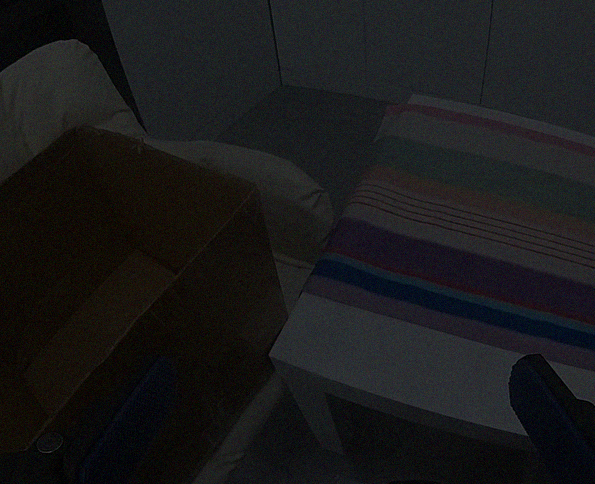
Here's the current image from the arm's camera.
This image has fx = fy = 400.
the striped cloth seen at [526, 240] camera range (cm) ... 43
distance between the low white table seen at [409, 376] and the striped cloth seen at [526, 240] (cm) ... 23
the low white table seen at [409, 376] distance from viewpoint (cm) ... 35
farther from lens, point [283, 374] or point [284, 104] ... point [284, 104]
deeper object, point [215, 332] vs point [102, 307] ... point [102, 307]
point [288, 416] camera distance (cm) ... 78
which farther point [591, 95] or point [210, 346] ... point [591, 95]
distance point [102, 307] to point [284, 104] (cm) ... 132
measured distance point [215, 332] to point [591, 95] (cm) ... 140
